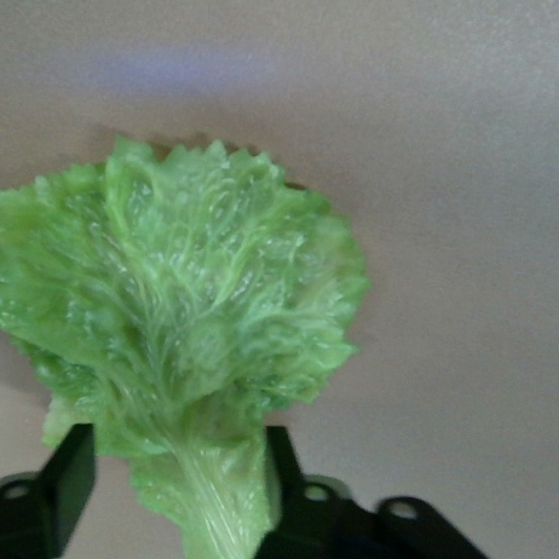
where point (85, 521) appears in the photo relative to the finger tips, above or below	below
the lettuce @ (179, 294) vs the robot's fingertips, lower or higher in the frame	higher
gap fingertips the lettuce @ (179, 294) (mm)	64
